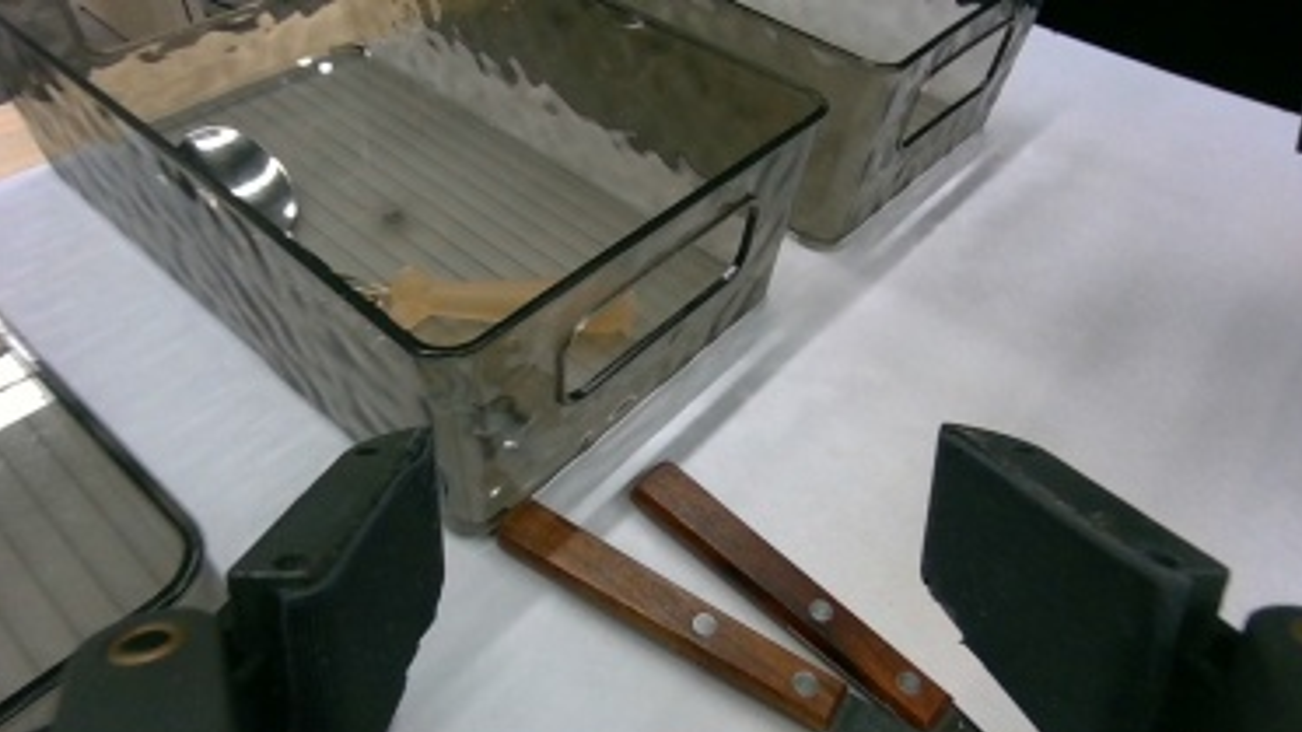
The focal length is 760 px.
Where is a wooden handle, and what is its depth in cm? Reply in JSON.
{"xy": [670, 495], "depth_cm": 21.5}
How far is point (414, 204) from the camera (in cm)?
30.1
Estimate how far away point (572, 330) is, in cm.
18.1
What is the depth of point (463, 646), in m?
0.194
